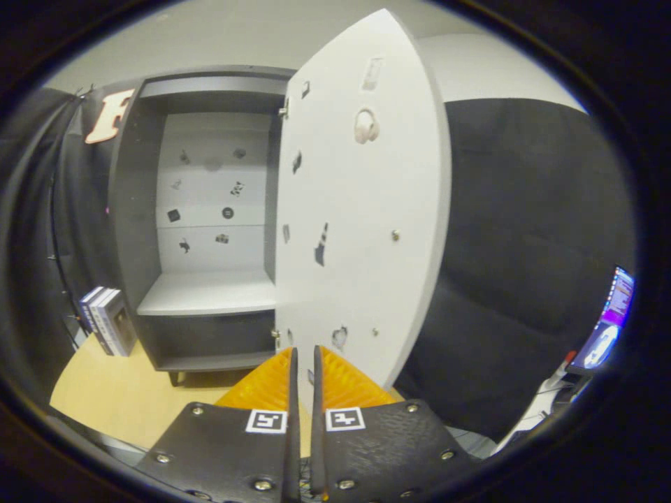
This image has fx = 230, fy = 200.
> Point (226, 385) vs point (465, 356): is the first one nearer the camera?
yes
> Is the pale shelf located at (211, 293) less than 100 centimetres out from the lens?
yes
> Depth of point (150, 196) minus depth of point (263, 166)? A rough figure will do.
about -19 centimetres
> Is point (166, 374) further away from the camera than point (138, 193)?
yes
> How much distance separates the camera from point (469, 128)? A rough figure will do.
about 70 centimetres
